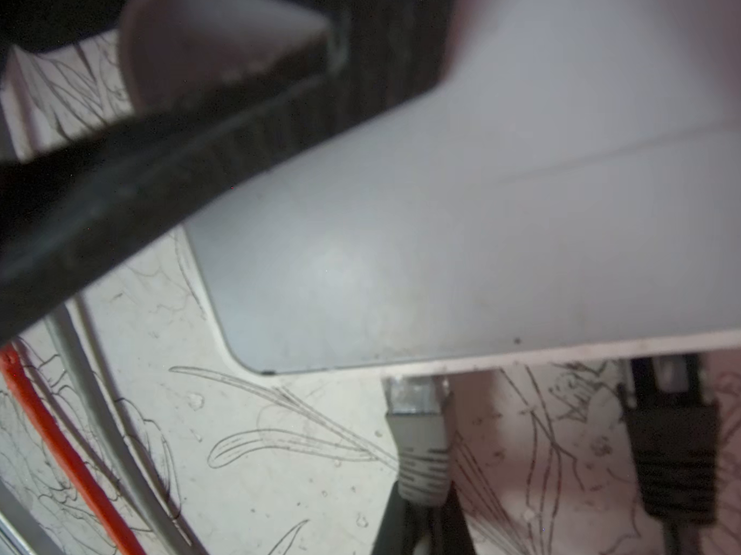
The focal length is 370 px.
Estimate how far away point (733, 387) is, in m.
0.068
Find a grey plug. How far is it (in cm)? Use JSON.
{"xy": [418, 442], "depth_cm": 7.6}
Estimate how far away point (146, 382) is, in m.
0.124
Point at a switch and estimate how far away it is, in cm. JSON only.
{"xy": [555, 199], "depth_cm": 4.8}
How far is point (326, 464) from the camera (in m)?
0.107
